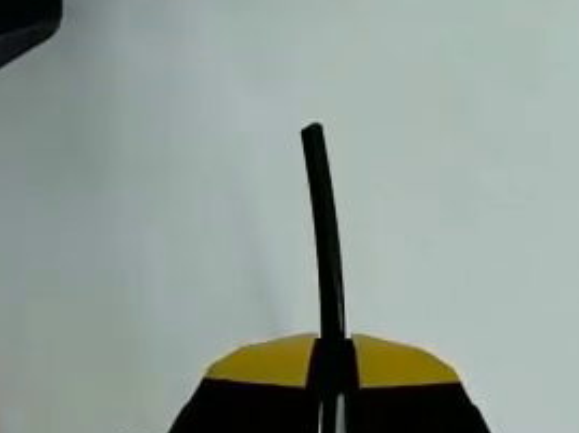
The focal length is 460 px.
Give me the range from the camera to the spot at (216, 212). 207 millimeters
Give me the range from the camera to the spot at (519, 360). 175 millimeters
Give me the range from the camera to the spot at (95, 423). 165 millimeters
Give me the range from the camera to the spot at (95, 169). 216 millimeters
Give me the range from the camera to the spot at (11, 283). 189 millimeters
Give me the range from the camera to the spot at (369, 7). 265 millimeters
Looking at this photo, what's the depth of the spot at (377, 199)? 209 millimeters
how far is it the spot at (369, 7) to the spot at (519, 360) 224 millimeters
